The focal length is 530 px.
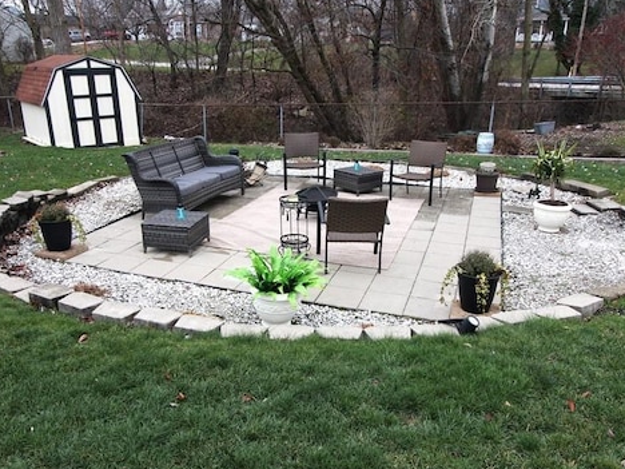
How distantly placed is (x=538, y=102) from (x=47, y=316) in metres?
11.9

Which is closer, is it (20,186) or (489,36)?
(20,186)

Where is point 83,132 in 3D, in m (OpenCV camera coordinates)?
(-4.76, -2.11, 11.42)

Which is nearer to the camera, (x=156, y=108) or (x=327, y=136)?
(x=327, y=136)

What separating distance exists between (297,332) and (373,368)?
0.71 m

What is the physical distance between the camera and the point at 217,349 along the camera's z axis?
3.30 meters

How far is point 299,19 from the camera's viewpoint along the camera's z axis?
15164mm

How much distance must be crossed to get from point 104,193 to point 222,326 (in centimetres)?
497

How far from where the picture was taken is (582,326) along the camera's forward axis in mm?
3539

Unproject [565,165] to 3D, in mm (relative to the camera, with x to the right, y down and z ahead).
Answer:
(2976, -814, 6103)

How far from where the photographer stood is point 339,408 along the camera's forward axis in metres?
2.71

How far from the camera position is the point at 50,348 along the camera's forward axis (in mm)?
3371

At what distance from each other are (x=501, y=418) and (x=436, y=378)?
0.44m

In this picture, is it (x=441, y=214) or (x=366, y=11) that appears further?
(x=366, y=11)

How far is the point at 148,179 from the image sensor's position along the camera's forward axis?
6.15 m

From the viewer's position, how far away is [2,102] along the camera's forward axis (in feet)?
60.6

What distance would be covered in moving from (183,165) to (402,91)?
1033 centimetres

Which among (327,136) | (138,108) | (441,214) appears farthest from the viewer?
(327,136)

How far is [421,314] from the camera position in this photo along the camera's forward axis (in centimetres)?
416

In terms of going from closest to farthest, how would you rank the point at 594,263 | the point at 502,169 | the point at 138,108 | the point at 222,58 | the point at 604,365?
1. the point at 604,365
2. the point at 594,263
3. the point at 502,169
4. the point at 138,108
5. the point at 222,58

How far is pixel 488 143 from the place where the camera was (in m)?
11.0

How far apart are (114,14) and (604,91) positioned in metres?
17.6

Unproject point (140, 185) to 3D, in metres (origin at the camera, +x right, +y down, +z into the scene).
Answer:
(-1.95, -0.56, 6.19)
